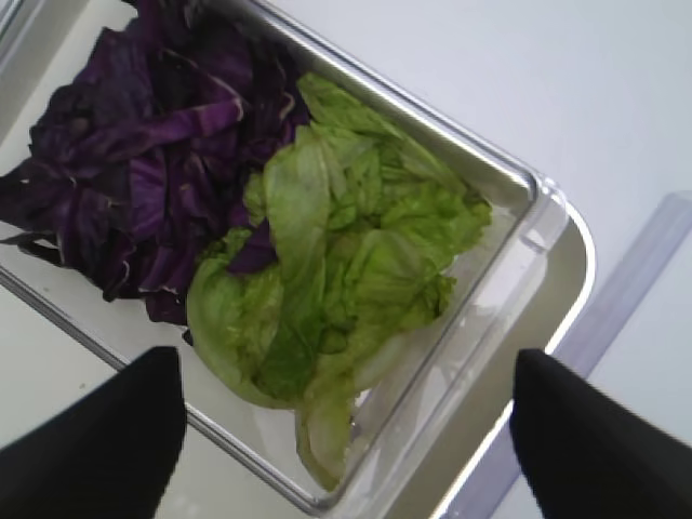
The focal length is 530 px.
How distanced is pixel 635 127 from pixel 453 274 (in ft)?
0.312

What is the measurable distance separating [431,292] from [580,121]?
0.098m

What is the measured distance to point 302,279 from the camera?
201mm

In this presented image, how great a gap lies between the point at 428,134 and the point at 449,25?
0.060m

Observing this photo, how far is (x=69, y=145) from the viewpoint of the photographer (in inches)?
8.27

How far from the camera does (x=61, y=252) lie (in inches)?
8.39

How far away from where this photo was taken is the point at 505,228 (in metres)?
0.220

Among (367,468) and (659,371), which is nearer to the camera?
(367,468)

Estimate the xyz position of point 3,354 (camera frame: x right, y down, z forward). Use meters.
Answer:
(-0.158, 0.051, 0.243)

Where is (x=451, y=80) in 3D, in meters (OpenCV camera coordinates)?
(0.044, -0.069, 0.225)

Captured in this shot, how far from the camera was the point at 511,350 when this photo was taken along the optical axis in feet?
0.692

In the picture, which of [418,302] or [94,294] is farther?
[94,294]

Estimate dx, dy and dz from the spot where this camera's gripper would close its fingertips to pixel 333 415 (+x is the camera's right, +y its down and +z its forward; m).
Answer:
(-0.006, 0.031, 0.076)

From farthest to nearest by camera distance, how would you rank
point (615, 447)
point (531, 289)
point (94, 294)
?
point (94, 294) > point (531, 289) > point (615, 447)

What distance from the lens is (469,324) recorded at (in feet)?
0.730

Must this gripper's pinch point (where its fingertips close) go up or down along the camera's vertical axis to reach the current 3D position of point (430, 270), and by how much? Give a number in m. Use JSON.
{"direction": "up", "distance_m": 0.023}

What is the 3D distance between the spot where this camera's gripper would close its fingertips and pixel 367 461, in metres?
0.070

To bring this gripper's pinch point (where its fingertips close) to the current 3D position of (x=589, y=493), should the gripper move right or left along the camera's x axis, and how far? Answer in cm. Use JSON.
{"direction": "right", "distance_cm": 3.9}

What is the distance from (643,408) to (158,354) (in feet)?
0.644

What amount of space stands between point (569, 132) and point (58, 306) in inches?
9.28

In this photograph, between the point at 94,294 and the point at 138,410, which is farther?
the point at 94,294

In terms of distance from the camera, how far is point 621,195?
0.218 meters

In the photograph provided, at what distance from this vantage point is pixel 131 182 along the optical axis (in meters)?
0.215

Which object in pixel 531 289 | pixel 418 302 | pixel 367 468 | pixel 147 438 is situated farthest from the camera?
pixel 531 289

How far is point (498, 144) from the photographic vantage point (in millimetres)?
223

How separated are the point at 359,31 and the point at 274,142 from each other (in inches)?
2.50

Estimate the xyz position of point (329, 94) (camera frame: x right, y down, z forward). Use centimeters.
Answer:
(-0.8, -5.9, 20.9)
